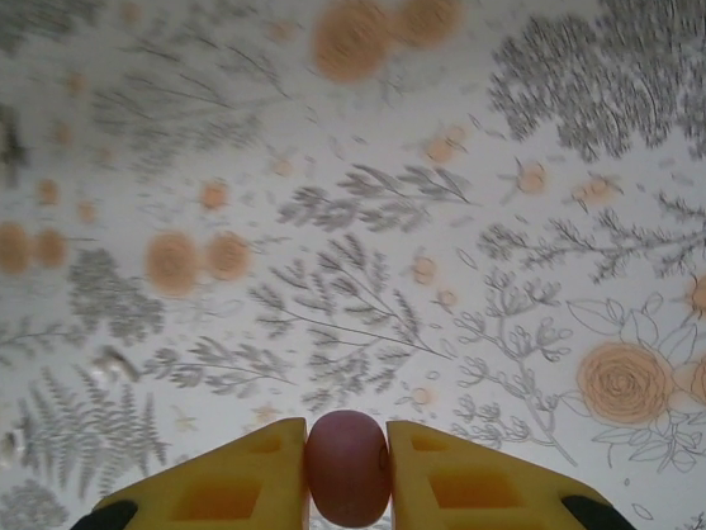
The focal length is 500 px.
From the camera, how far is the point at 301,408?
291 mm

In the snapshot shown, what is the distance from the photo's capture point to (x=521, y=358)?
0.816 ft

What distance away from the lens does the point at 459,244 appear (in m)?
0.254

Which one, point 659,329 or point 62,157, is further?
point 62,157

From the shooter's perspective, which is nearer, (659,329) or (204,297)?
(659,329)

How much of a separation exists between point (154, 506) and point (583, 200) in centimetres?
22.6

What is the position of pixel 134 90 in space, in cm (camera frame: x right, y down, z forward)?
(-14.1, -11.2, 31.2)

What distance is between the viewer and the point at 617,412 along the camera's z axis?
0.776ft

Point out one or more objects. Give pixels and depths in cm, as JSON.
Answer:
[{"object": "small rounded mauve earbud", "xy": [349, 464], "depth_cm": 8.3}]

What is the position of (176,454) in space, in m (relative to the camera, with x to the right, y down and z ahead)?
(-0.116, 0.124, 0.323)

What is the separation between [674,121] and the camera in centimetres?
21.9

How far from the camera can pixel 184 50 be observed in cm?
29.7

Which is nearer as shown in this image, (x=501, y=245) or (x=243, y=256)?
(x=501, y=245)

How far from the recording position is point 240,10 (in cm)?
28.3

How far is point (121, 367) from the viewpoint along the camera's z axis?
0.332 m

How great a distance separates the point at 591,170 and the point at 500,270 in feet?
0.206

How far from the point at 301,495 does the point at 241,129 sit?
25.1 cm

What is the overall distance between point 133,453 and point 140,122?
8.74 inches
